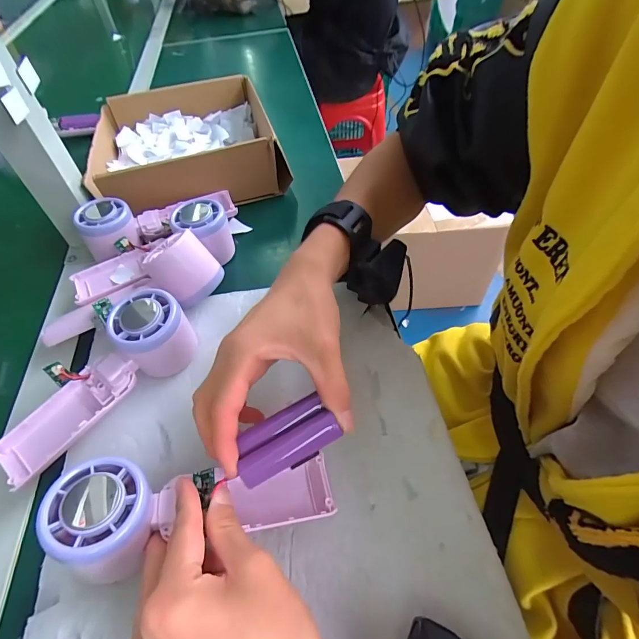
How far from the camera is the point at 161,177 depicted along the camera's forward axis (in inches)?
15.77

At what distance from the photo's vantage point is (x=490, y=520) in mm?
356

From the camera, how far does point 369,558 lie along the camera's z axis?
23.3cm

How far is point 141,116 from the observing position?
0.535 m

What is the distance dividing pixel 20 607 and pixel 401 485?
0.822 feet

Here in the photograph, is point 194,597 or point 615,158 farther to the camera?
point 615,158

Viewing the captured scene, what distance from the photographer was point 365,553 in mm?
235

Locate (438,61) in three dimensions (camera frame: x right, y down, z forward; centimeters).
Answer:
(9.1, -19.9, 30.0)

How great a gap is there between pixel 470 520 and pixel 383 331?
0.154 meters

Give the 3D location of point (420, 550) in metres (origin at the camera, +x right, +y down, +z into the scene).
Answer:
(0.061, 0.141, 0.234)

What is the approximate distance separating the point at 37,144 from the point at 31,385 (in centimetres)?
22.2

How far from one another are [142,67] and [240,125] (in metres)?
0.641

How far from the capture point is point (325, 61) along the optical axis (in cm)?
114.7

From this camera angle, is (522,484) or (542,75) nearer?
(542,75)

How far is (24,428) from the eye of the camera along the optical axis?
267 mm

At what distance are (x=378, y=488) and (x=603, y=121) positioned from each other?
252mm

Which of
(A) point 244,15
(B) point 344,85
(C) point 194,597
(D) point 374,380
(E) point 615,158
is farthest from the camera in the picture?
(B) point 344,85

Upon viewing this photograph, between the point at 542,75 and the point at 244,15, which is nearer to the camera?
the point at 542,75

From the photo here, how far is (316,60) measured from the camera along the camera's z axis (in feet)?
3.676

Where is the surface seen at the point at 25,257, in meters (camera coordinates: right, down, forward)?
(-0.360, -0.076, 0.446)

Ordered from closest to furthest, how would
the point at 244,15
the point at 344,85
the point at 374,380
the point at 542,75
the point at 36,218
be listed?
the point at 542,75 < the point at 374,380 < the point at 36,218 < the point at 244,15 < the point at 344,85

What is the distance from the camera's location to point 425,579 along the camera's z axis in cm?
22.6

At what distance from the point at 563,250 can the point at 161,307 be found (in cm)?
28.5
